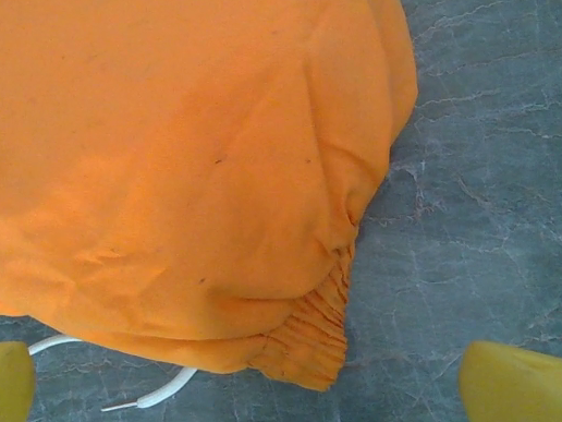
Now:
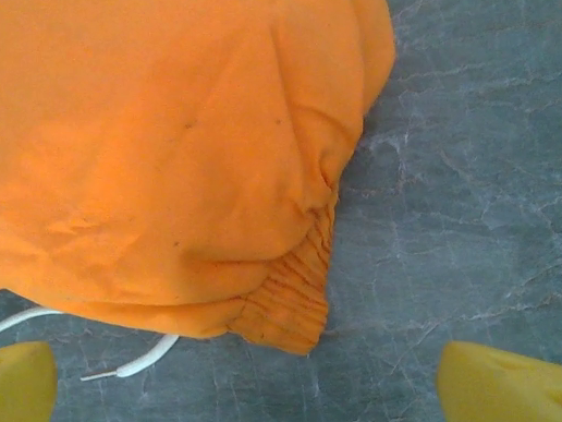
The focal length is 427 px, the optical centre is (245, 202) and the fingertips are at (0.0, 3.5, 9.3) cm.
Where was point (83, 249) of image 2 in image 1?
[109, 279]
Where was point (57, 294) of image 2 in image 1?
[80, 323]
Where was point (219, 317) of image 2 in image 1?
[241, 354]
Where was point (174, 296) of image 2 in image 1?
[198, 331]
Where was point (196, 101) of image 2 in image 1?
[227, 137]
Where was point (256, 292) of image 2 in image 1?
[278, 330]
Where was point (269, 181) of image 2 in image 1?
[296, 220]
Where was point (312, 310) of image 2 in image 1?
[331, 347]
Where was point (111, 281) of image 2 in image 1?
[135, 313]
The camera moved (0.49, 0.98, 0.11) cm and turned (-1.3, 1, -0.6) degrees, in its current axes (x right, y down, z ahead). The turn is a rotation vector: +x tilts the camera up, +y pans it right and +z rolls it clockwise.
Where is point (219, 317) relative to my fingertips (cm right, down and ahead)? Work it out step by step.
Match in image 1: (241, 354)
Lens distortion: small
Corrected for the turn = (241, 354) rotated by (1.3, -1, 0.6) degrees = (232, 343)
Disparity in y = 343 − 317 = 26 px
Pixels from centre = 343 − 202 = 141 px
Depth = (focal length × move down − pixels from centre × move ahead) / disparity = (427 × 0.98 − 141 × 0.11) / 26 = (418.46 − 15.51) / 26 = 402.95 / 26 = 15.5 cm
Right of the camera = (x − centre x) × depth / focal length = (219 − 245) × 15.5 / 427 = -0.9 cm
Down from the camera = (y − centre y) × depth / focal length = (317 − 202) × 15.5 / 427 = 4.2 cm
Offset = (right, down, depth) − fingertips = (-0.9, 4.2, 15.5) − (0.0, 3.5, 9.3) = (-0.9, 0.7, 6.2) cm
Between the fingers? no
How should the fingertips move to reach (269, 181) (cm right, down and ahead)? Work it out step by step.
Match in image 1: (296, 220)
Lens distortion: small
Corrected for the turn = (296, 220) rotated by (1.3, -1, 0.6) degrees = (288, 211)
Disparity in y = 211 − 181 = 30 px
Pixels from centre = 211 − 202 = 9 px
Depth = (focal length × move down − pixels from centre × move ahead) / disparity = (427 × 0.98 − 9 × 0.11) / 30 = (418.46 − 0.99) / 30 = 417.47 / 30 = 13.9 cm
Right of the camera = (x − centre x) × depth / focal length = (269 − 245) × 13.9 / 427 = 0.8 cm
Down from the camera = (y − centre y) × depth / focal length = (181 − 202) × 13.9 / 427 = -0.7 cm
Offset = (right, down, depth) − fingertips = (0.8, -0.7, 13.9) − (0.0, 3.5, 9.3) = (0.8, -4.2, 4.6) cm
Between the fingers? no
